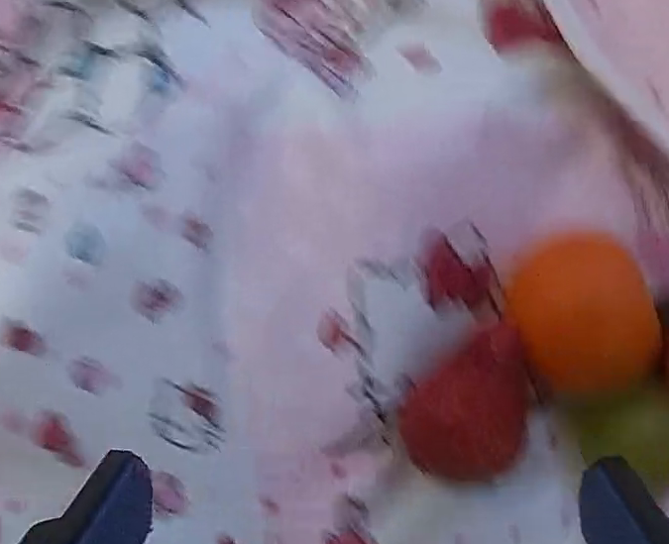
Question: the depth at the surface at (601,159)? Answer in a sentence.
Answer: Seen from the camera, the surface at (601,159) lies at a depth of 175 millimetres.

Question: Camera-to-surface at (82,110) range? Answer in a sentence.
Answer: The scene depth at the surface at (82,110) is 172 millimetres.

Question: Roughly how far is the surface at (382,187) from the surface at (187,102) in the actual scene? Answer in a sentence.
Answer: Measured in 3D, the distance from the surface at (382,187) to the surface at (187,102) is 61 millimetres.

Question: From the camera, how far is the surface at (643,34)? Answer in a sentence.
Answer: In camera coordinates, the surface at (643,34) has a depth of 192 millimetres.

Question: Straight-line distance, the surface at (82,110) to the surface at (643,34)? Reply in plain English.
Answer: Straight-line distance, the surface at (82,110) to the surface at (643,34): 195 millimetres.

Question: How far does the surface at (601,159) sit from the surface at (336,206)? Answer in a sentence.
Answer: Measured point to point, the surface at (336,206) and the surface at (601,159) are 85 millimetres apart.

